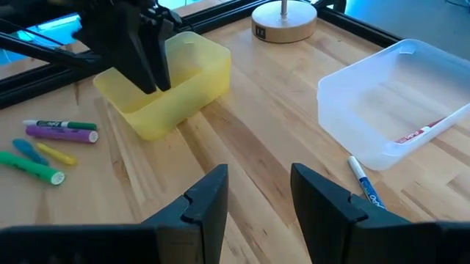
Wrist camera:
Input: If this photo were placed immediately to the left of another photo, would the green marker at (x=48, y=174) be closer to the join than to this photo's outer edge?
A) yes B) no
Output: B
Input: Two claims: the blue-tipped white marker at (x=364, y=182) is to the left of the purple marker at (x=57, y=133), or the blue-tipped white marker at (x=364, y=182) is to the right of the purple marker at (x=57, y=133), from the camera's view. Which direction appears in the false claim: right or left?
A) left B) right
Output: A
Input: As the camera sees it, are both 'the gripper isn't left of the green marker at (x=48, y=174)' and 'the green marker at (x=48, y=174) isn't right of the gripper' true?
A) yes B) no
Output: A
Input: Gripper shoves the purple marker at (x=57, y=133) sideways, camera view: which way does it go, left or right?
A) left B) right
Output: A
Input: Cropping in from just one edge, from which edge, top or bottom, would the purple marker at (x=57, y=133) survive longer than the green marker at (x=48, y=174)?
A) top B) bottom
Output: B
